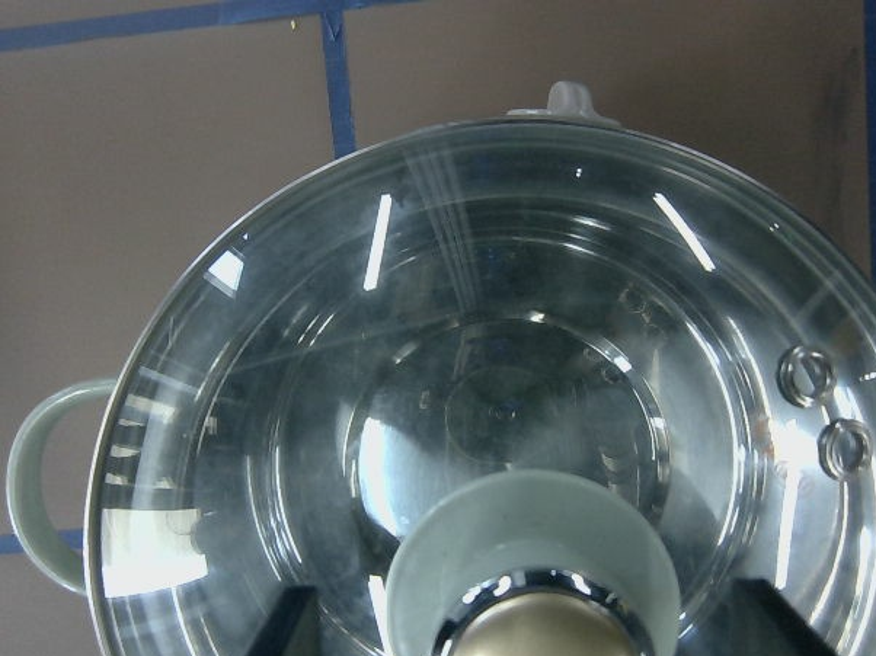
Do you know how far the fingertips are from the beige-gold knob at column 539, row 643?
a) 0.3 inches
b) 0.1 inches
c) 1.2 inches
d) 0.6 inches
c) 1.2 inches
